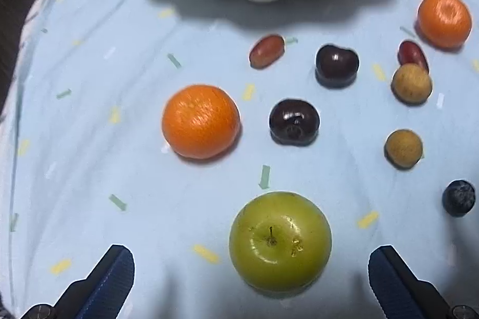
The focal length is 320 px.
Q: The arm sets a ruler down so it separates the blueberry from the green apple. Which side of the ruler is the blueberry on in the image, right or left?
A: Right
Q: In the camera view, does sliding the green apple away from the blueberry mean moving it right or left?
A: Left
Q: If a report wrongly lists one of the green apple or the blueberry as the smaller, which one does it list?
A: The green apple
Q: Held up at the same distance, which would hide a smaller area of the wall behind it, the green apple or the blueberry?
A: The blueberry
